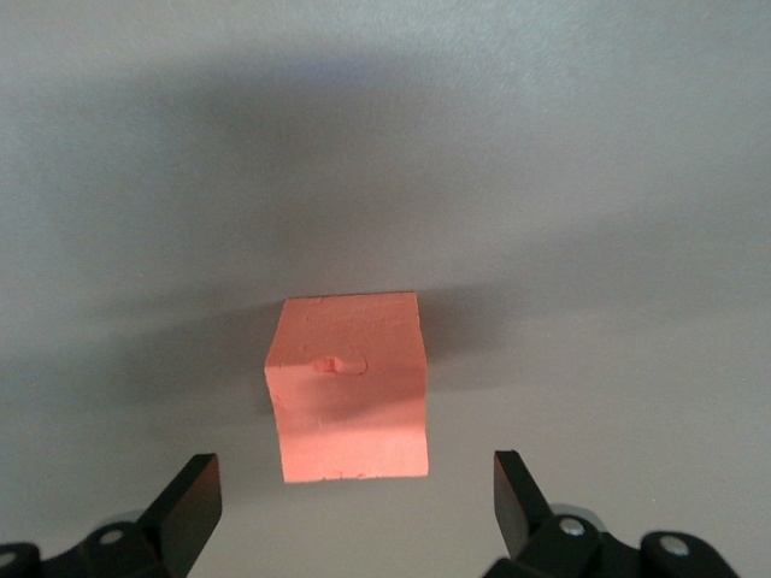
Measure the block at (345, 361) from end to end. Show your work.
Actual size: about 8.2 cm
Endpoints: (342, 296), (351, 477)
Size in the image = sqrt((351 - 342)^2 + (477 - 296)^2) = 181 px
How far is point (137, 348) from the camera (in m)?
0.242
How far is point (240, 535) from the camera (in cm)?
30.7
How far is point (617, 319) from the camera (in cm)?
23.7
